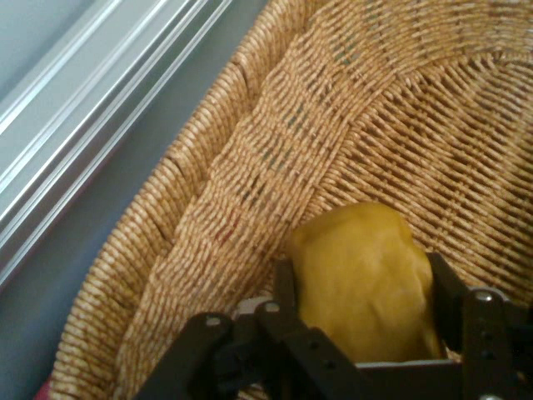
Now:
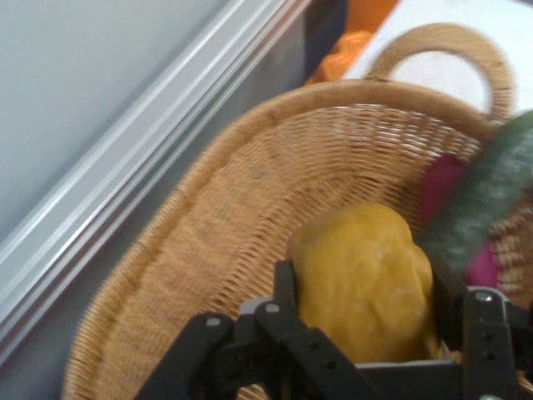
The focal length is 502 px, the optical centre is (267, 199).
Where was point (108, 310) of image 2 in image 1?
[121, 286]
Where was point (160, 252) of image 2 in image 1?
[204, 178]
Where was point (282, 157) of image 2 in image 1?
[385, 26]
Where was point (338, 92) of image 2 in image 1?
out of view
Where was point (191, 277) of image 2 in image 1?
[251, 224]
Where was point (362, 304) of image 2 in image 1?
moved
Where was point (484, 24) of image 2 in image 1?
out of view
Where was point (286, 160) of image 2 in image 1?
[390, 32]
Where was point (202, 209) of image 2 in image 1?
[267, 107]
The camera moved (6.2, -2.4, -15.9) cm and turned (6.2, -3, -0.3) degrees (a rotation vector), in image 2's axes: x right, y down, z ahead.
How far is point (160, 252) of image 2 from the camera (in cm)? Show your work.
Match in image 1: (204, 178)
Lens distortion: small
Corrected for the turn = (204, 178) rotated by (-6.2, 3, 0.3) degrees = (230, 232)
Parallax in x = 230 - 160 = 70 px
Pixels from centre = 230 - 267 = -37 px
Depth = (focal length * move right - pixels from centre * move ahead) / parallax = (502 * 6.2 - (-37) * (-15.9)) / 70 = (3112.4 - 588.3) / 70 = 2524.1 / 70 = 36.1 cm
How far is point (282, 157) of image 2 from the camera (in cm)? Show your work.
Match in image 1: (385, 26)
Lens distortion: small
Corrected for the turn = (385, 26) rotated by (-6.2, 3, 0.3) degrees = (410, 84)
Parallax in x = 410 - 282 = 128 px
Pixels from centre = 410 - 267 = 143 px
Depth = (focal length * move right - pixels from centre * move ahead) / parallax = (502 * 6.2 - 143 * (-15.9)) / 128 = (3112.4 - (-2273.7)) / 128 = 5386.1 / 128 = 42.1 cm
